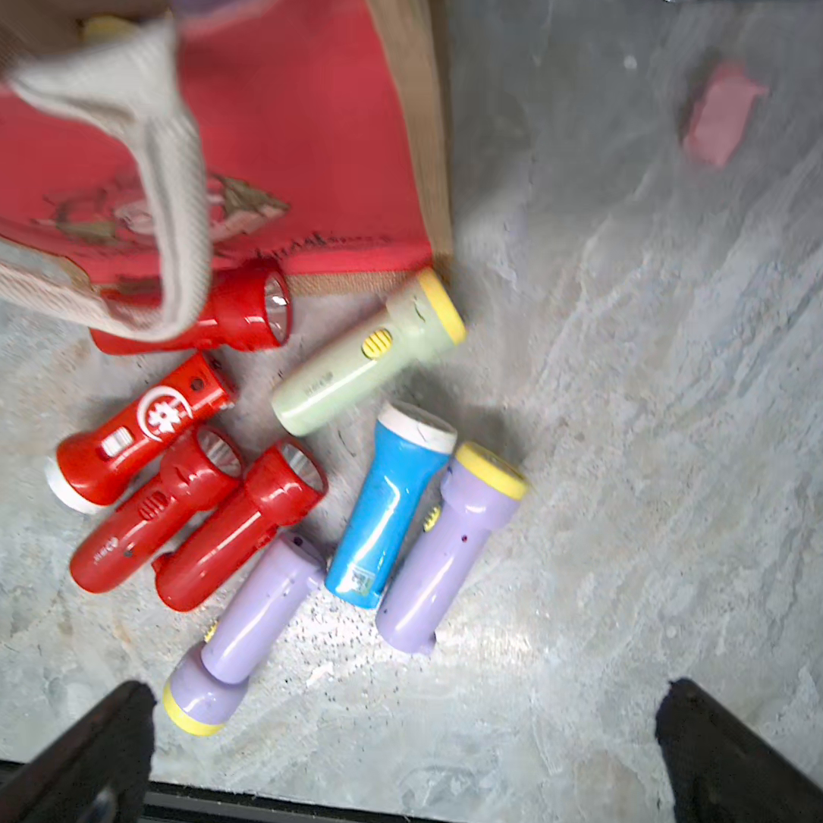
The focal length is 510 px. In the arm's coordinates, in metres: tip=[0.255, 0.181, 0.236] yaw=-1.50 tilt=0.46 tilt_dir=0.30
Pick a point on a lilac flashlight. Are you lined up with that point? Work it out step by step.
Lilac flashlight: pixel (481, 486)
Going straight down, the gripper lands at: (435, 505)
Error right in the picture ≈ 0.027 m
Error up in the picture ≈ 0.012 m
Picture right, in the arm's axes = (cos(yaw), sin(yaw)) = (cos(-1.50), sin(-1.50)) = (0.071, -0.997)
Picture up, in the arm's axes = (-sin(yaw), cos(yaw)) = (0.997, 0.071)
Move = error right × picture right + error up × picture up = 0.027 × (0.071, -0.997) + 0.012 × (0.997, 0.071) = (0.014, -0.026) m
Target = tip + move = (0.255, 0.181) + (0.014, -0.026) = (0.269, 0.155) m
Length of the move = √(0.014² + (-0.026)²) = 0.030 m
Lined up (within 0.02 m)? 0.030 ≥ 0.02, so no
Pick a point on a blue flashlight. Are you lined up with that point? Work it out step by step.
Blue flashlight: pixel (415, 438)
Going straight down, the gripper lands at: (435, 505)
Error right in the picture ≈ -0.010 m
Error up in the picture ≈ 0.037 m
Picture right, in the arm's axes = (cos(yaw), sin(yaw)) = (cos(-1.50), sin(-1.50)) = (0.071, -0.997)
Picture up, in the arm's axes = (-sin(yaw), cos(yaw)) = (0.997, 0.071)
Move = error right × picture right + error up × picture up = -0.010 × (0.071, -0.997) + 0.037 × (0.997, 0.071) = (0.036, 0.013) m
Target = tip + move = (0.255, 0.181) + (0.036, 0.013) = (0.291, 0.194) m
Length of the move = √(0.036² + 0.013²) = 0.038 m
Lined up (within 0.02 m)? 0.038 ≥ 0.02, so no
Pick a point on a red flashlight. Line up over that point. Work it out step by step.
Red flashlight: pixel (284, 486)
Going straight down, the gripper lands at: (435, 505)
Error right in the picture ≈ -0.089 m
Error up in the picture ≈ 0.009 m
Picture right, in the arm's axes = (cos(yaw), sin(yaw)) = (cos(-1.50), sin(-1.50)) = (0.071, -0.997)
Picture up, in the arm's axes = (-sin(yaw), cos(yaw)) = (0.997, 0.071)
Move = error right × picture right + error up × picture up = -0.089 × (0.071, -0.997) + 0.009 × (0.997, 0.071) = (0.003, 0.089) m
Target = tip + move = (0.255, 0.181) + (0.003, 0.089) = (0.258, 0.270) m
Length of the move = √(0.003² + 0.089²) = 0.089 m
Lined up to begin with (within 0.02 m)? 0.089 ≥ 0.02, so no
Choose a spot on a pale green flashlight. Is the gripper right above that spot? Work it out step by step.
Pale green flashlight: pixel (415, 328)
Going straight down, the gripper lands at: (435, 505)
Error right in the picture ≈ -0.011 m
Error up in the picture ≈ 0.096 m
Picture right, in the arm's axes = (cos(yaw), sin(yaw)) = (cos(-1.50), sin(-1.50)) = (0.071, -0.997)
Picture up, in the arm's axes = (-sin(yaw), cos(yaw)) = (0.997, 0.071)
Move = error right × picture right + error up × picture up = -0.011 × (0.071, -0.997) + 0.096 × (0.997, 0.071) = (0.095, 0.018) m
Target = tip + move = (0.255, 0.181) + (0.095, 0.018) = (0.350, 0.199) m
Length of the move = √(0.095² + 0.018²) = 0.097 m
Lined up (within 0.02 m)? 0.097 ≥ 0.02, so no
